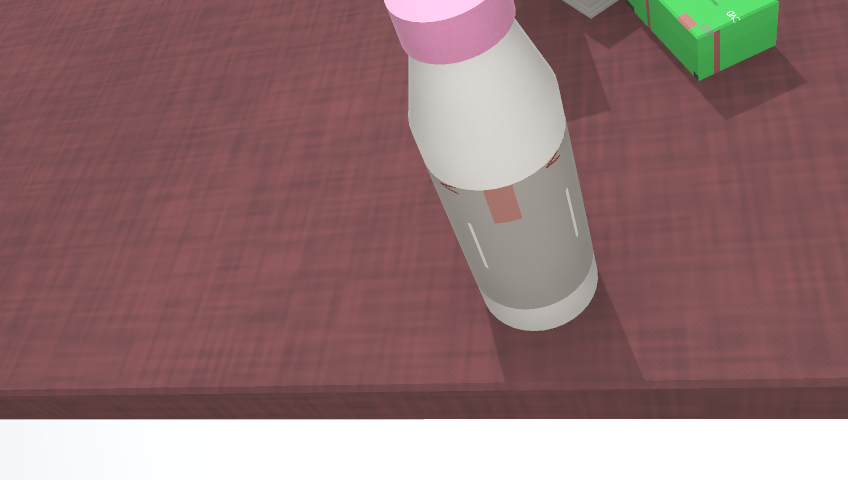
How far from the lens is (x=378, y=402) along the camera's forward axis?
29.5 cm

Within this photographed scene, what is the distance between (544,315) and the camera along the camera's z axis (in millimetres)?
273

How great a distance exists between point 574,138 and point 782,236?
9.1cm

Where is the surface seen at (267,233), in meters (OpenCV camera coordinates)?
(-0.068, -0.003, 0.347)

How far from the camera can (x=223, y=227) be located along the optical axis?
0.357 m

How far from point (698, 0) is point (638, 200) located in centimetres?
8.8

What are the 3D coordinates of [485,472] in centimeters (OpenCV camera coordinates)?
(8.3, 31.5, 108.4)

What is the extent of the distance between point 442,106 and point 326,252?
14.0cm

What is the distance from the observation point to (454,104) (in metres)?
0.202

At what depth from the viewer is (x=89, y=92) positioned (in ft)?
1.481

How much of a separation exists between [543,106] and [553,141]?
0.041 ft

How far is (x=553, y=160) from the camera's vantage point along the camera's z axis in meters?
0.222

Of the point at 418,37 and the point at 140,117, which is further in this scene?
the point at 140,117

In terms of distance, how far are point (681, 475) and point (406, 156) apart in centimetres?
81.0

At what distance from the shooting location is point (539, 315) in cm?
27.3

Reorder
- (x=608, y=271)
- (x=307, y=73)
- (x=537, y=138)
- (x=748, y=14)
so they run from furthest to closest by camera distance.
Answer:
(x=307, y=73), (x=748, y=14), (x=608, y=271), (x=537, y=138)

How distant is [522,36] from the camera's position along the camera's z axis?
204 mm

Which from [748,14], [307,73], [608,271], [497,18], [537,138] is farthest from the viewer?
[307,73]

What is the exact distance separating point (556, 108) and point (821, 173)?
0.128 metres

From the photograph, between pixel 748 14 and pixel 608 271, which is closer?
pixel 608 271

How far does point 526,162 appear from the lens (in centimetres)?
21.5

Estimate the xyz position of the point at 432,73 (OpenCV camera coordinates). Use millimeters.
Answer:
(2, -41, 199)

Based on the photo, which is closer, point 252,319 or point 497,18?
point 497,18
